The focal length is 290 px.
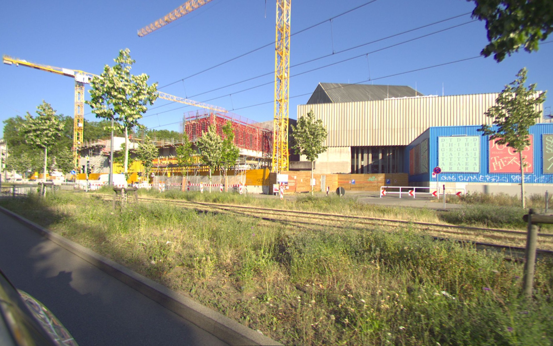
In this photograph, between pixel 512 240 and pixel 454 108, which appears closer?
pixel 512 240

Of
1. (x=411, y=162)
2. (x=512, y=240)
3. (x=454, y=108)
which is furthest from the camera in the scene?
(x=454, y=108)

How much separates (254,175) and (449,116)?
3964cm

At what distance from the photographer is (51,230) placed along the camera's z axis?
24.4ft

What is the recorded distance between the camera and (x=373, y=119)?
185ft

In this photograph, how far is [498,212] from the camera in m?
10.7

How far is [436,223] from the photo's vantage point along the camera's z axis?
11047 millimetres

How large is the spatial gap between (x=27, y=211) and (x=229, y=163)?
2565 cm

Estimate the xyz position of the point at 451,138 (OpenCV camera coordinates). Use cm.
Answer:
(2184, -400, 3497)

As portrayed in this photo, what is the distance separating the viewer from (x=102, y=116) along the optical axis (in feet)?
28.4

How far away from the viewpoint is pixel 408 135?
54.4 m

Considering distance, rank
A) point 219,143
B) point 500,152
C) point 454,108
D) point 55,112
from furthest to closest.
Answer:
point 454,108 > point 500,152 > point 219,143 > point 55,112

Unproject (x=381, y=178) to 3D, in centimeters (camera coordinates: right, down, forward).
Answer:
(1581, 97, 4143)

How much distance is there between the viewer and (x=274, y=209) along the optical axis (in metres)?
16.3

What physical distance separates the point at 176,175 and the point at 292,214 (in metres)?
36.8

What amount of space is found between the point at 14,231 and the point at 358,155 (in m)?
57.3

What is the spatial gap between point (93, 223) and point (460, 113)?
5981 centimetres

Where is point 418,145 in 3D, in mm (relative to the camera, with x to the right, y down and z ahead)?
(21541, -3827, 42199)

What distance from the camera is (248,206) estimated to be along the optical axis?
1754cm

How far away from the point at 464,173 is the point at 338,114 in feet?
92.8

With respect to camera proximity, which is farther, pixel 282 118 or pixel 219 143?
pixel 282 118

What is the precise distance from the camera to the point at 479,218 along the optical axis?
10.6 metres

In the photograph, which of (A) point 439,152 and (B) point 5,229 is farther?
(A) point 439,152
